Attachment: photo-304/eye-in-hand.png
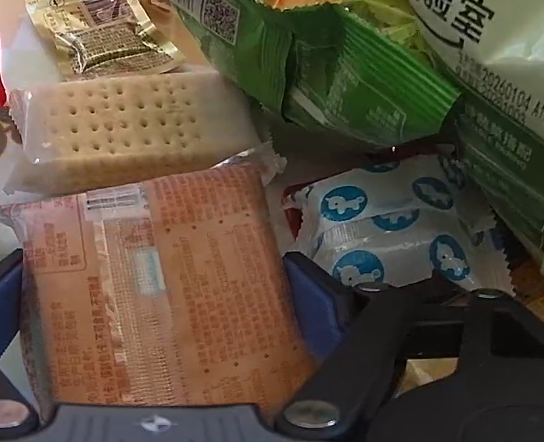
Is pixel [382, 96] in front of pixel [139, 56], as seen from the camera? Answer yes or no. Yes
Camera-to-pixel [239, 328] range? 13 cm
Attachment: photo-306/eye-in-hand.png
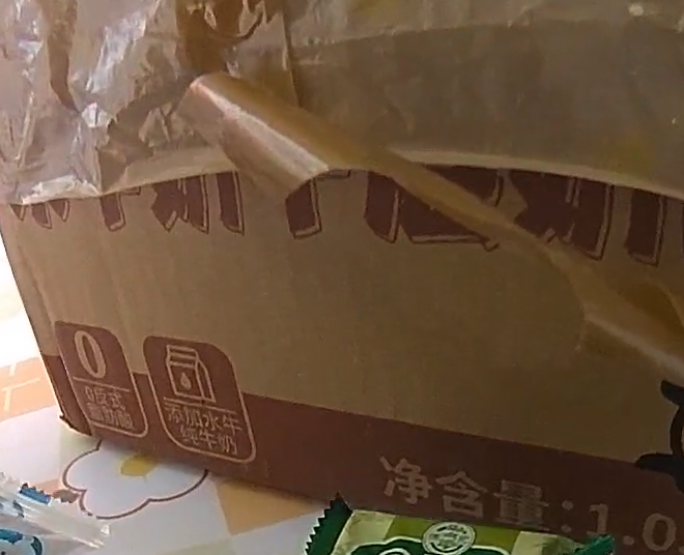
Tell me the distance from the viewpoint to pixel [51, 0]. 19 cm
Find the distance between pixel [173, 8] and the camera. 17 cm
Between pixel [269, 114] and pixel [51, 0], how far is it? 11 cm
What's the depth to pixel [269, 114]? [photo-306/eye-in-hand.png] 12 cm
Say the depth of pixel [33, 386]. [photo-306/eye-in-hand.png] 33 cm
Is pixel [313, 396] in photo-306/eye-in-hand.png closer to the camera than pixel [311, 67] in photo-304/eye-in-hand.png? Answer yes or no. No
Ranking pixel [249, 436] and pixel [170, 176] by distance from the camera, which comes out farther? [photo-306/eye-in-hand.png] Pixel [249, 436]
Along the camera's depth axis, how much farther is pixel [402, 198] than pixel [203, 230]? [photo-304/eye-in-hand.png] 4 cm
